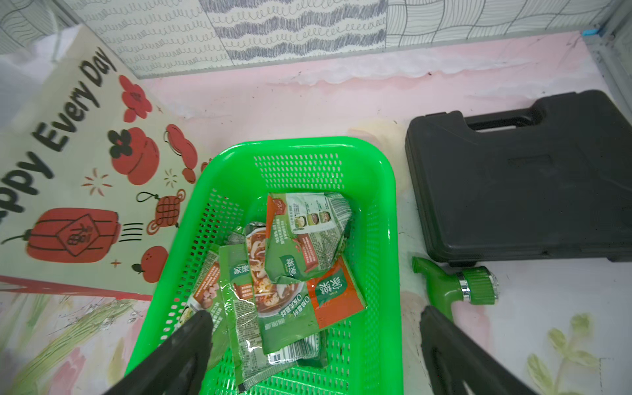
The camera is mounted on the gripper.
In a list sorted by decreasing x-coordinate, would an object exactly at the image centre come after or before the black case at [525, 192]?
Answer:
After.
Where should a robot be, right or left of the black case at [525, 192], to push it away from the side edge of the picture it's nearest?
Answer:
Right.
